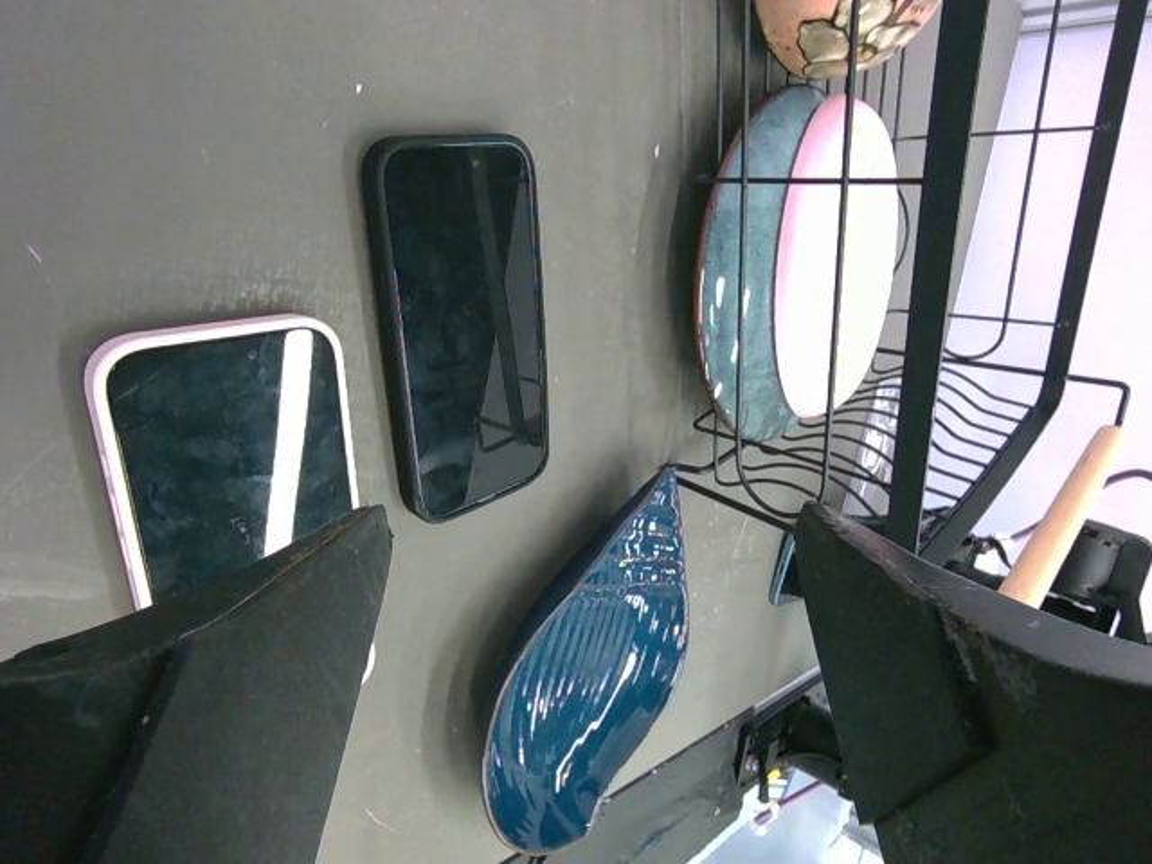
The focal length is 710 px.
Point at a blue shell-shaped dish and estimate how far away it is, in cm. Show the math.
Pixel: (594, 661)
Opposite edges: (494, 828), (679, 526)
Size in the image = sqrt((679 - 494)^2 + (828 - 526)^2) = 354 px
Real size: about 17.8 cm
Distance from the camera = focal length * real size / size in the image = 710 * 17.8 / 354 = 35.7 cm
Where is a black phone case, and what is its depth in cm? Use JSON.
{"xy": [386, 288], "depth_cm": 25.3}
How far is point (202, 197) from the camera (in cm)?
21.0
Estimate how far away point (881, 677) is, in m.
0.104
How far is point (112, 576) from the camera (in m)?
0.215
